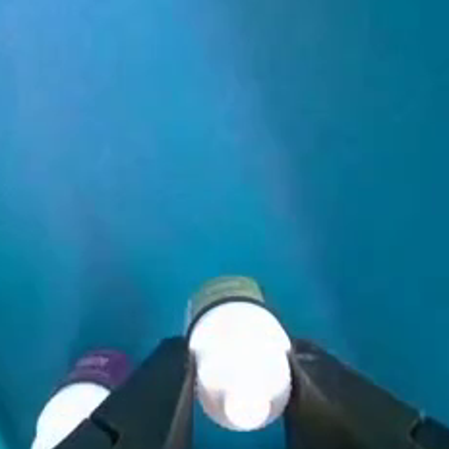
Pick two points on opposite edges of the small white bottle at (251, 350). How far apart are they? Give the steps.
Physical span ≈ 1.5 cm
Edge pixels: (197, 360), (290, 344)
Span in pixels = √((290 − 197)² + (360 − 344)²) = 94 px
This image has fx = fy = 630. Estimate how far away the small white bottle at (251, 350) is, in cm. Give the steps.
Distance from the camera = focal length × physical span ÷ span in pixels = 630 × 1.5 ÷ 94 = 10.1 cm
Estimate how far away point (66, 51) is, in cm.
14.4
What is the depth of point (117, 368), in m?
0.14
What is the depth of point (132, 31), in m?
0.14
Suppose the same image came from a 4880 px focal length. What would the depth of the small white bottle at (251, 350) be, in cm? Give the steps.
Distance from the camera = focal length × physical span ÷ span in pixels = 4880 × 1.5 ÷ 94 = 77.9 cm
